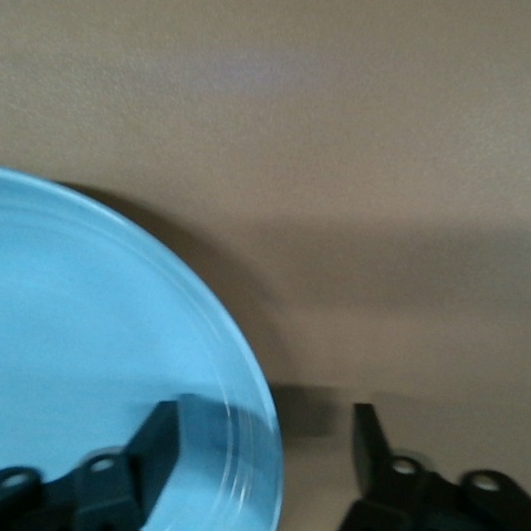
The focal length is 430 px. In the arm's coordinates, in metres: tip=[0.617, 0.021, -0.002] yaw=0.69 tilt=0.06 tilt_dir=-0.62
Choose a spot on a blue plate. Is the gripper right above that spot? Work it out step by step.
Blue plate: pixel (76, 325)
Spot straight below the gripper: (268, 423)
Error right in the picture ≈ -0.065 m
Error up in the picture ≈ 0.042 m
Picture right, in the arm's axes = (cos(yaw), sin(yaw)) = (cos(0.69), sin(0.69)) = (0.771, 0.637)
Picture up, in the arm's axes = (-sin(yaw), cos(yaw)) = (-0.637, 0.771)
Move = error right * picture right + error up * picture up = -0.065 * (0.771, 0.637) + 0.042 * (-0.637, 0.771) = (-0.077, -0.009) m
Target = tip + move = (0.617, 0.021) + (-0.077, -0.009) = (0.540, 0.012) m
Length of the move = sqrt((-0.077)^2 + (-0.009)^2) = 0.078 m
Lined up (within 0.02 m)? 0.078 >= 0.02, so no
